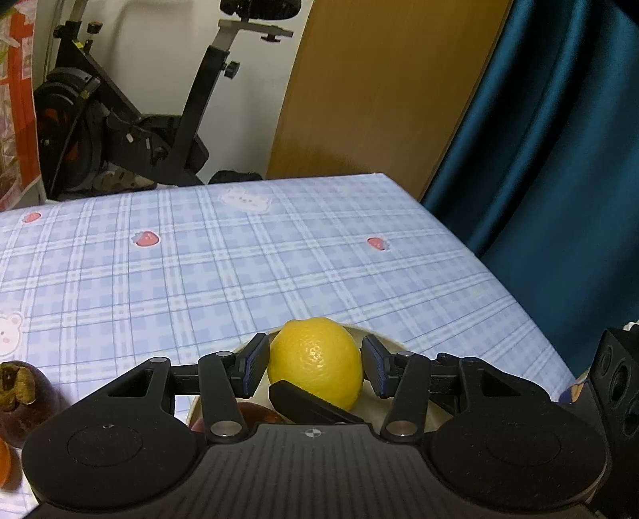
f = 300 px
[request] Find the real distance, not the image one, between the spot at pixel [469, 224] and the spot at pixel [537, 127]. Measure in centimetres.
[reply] 24.2 centimetres
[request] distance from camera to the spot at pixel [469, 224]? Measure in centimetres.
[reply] 53.2 centimetres
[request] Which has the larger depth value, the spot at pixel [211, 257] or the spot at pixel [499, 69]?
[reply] The spot at pixel [499, 69]
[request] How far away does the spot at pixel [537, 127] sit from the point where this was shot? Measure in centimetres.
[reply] 34.7 centimetres
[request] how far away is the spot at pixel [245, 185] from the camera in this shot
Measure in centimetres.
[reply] 38.0 centimetres
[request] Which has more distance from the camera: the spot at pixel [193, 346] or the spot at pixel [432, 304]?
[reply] The spot at pixel [432, 304]
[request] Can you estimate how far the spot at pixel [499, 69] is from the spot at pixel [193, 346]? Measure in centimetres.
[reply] 60.6 centimetres
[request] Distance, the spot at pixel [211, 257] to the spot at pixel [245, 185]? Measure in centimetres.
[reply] 14.8 centimetres
